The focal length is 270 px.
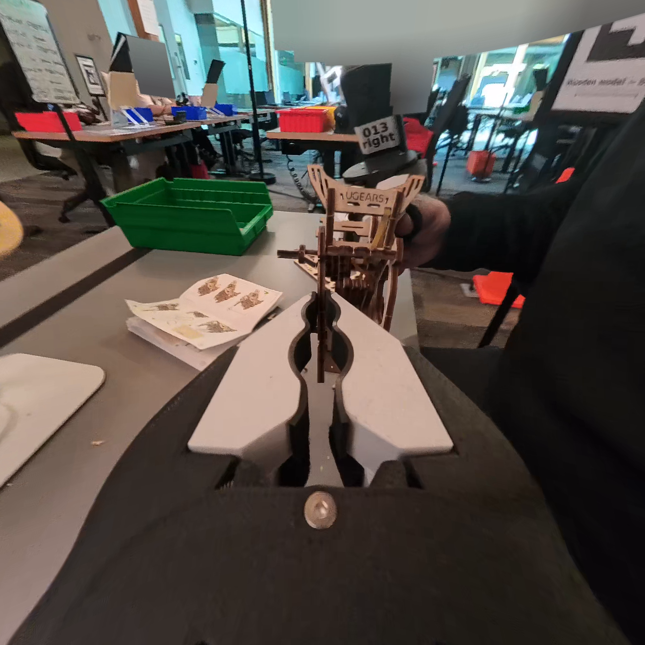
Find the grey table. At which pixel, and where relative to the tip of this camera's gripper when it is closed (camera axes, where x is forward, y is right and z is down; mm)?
(70,314), offset (283, -405, 2)

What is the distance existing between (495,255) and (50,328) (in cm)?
63.2

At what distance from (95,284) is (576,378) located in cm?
69.6

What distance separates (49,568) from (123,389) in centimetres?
16.4

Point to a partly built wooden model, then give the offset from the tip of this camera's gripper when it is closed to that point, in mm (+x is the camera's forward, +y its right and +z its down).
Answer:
(356,244), offset (-10, 18, -26)

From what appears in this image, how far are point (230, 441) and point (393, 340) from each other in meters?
0.062

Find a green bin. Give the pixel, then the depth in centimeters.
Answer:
[188,216], 53.6 centimeters

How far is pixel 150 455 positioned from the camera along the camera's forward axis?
6.2 cm

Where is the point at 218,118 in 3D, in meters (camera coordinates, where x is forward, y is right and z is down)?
(2.884, -1.112, -2.178)

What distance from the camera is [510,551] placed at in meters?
0.044

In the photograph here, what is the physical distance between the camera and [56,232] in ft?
7.718

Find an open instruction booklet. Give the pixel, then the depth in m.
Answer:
(206, 310), 0.435 m

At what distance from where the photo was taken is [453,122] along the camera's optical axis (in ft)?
11.711

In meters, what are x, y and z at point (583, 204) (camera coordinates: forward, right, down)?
(0.245, 0.235, -0.107)

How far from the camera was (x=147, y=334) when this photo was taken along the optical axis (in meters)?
0.388

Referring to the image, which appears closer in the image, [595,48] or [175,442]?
[175,442]

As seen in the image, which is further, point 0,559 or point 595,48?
point 595,48

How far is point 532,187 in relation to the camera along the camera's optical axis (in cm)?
242.9

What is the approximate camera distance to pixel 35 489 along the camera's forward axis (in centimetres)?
24.3

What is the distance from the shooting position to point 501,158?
14.811ft

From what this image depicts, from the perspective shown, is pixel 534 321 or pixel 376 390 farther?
pixel 534 321
